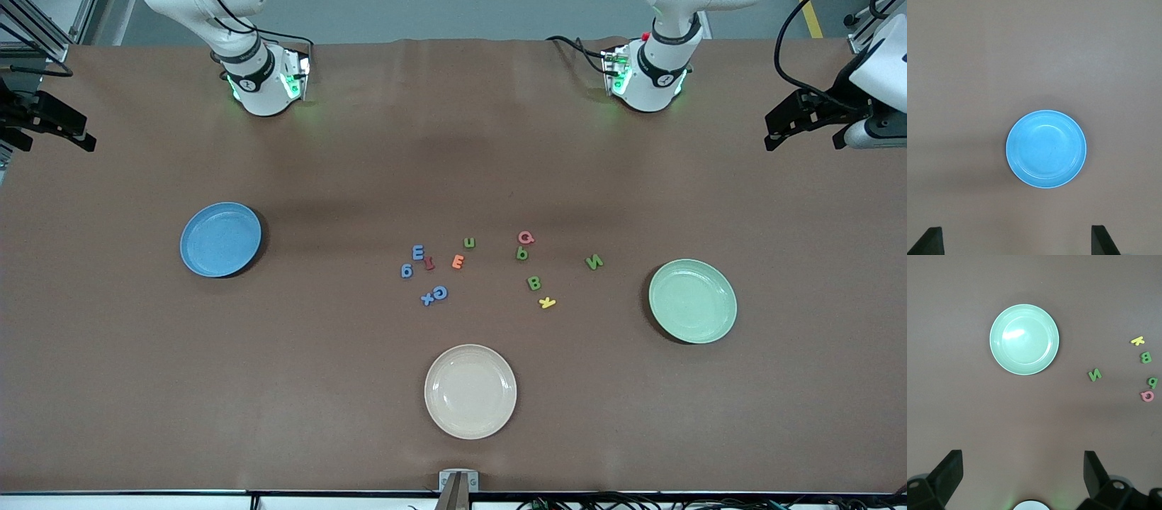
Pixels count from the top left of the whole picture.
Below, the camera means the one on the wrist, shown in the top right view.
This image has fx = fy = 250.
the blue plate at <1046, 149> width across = 0.20 m.
